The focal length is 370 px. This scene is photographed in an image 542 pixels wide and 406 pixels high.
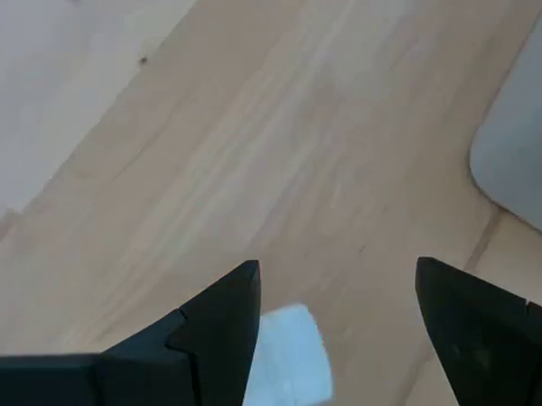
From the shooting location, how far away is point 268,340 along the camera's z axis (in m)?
0.164

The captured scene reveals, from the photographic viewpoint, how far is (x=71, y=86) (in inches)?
7.27

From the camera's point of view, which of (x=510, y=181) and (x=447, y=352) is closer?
(x=447, y=352)

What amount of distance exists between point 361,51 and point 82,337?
0.620 ft

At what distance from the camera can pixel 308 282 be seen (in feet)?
0.555

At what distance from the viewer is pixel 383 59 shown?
0.623 ft

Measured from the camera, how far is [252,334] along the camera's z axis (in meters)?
0.093

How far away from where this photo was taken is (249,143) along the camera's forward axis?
18.1cm

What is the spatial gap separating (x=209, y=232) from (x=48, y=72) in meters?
0.110

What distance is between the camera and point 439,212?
0.175 meters

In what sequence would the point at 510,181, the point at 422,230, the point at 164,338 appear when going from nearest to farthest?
the point at 164,338, the point at 510,181, the point at 422,230

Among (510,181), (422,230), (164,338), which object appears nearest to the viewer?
(164,338)

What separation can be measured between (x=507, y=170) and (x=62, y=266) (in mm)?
197

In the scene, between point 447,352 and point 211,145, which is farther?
point 211,145

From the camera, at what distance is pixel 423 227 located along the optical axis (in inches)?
6.85

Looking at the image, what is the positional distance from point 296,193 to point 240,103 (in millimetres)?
53

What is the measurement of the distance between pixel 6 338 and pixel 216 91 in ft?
0.466

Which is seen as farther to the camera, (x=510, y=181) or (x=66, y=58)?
(x=66, y=58)

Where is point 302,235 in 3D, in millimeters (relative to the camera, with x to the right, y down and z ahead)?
(15, 15, 173)

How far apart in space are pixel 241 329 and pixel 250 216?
3.66 inches

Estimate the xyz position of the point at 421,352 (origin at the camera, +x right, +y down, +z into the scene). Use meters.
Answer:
(0.069, 0.069, 0.163)

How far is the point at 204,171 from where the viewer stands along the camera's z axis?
17.8 centimetres

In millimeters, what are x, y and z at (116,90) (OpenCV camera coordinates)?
(-74, -54, 185)
